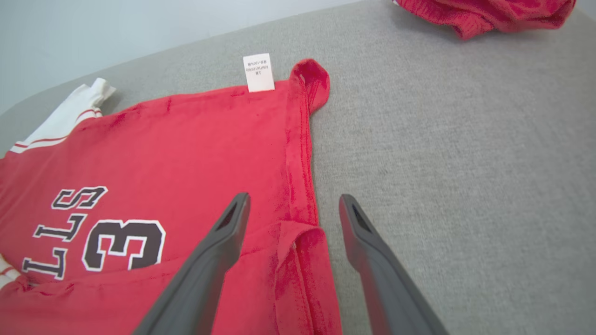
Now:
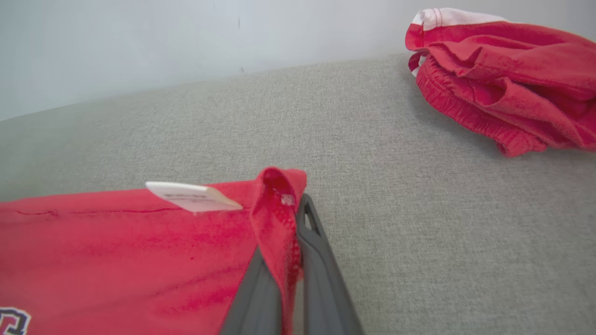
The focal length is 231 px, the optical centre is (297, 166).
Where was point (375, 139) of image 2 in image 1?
[365, 43]
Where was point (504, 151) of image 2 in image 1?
[461, 33]
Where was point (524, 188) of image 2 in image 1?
[478, 58]
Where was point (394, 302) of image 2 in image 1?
[381, 126]
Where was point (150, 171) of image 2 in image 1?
[188, 87]
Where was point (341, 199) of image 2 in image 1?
[340, 78]
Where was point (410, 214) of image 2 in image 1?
[392, 80]
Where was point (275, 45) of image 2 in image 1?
[276, 9]
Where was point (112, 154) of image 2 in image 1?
[154, 83]
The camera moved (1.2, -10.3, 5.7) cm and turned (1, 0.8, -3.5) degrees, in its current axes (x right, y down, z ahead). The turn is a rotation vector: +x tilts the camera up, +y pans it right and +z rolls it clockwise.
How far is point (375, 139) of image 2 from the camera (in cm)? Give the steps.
Same point in image 1: (365, 43)
Lens distortion: small
Corrected for the turn = (365, 43) rotated by (-1, -0.8, 3.5) degrees = (368, 53)
Shift in y = 53 − 139 = -86 px
Pixels from centre = 53 − 166 = -113 px
Depth = (focal length × move down − pixels from centre × move ahead) ÷ shift = (231 × (-10.3) − (-113) × 5.7) ÷ (-86) = (-2379.3 − (-644.1)) ÷ (-86) = -1735.2 ÷ (-86) = 20.2 cm
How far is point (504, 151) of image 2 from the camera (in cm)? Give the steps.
Same point in image 1: (461, 33)
Lens distortion: small
Corrected for the turn = (461, 33) rotated by (-1, -0.8, 3.5) degrees = (462, 50)
Shift in y = 50 − 151 = -101 px
Pixels from centre = 50 − 166 = -116 px
Depth = (focal length × move down − pixels from centre × move ahead) ÷ shift = (231 × (-10.3) − (-116) × 5.7) ÷ (-101) = (-2379.3 − (-661.2)) ÷ (-101) = -1718.1 ÷ (-101) = 17.0 cm
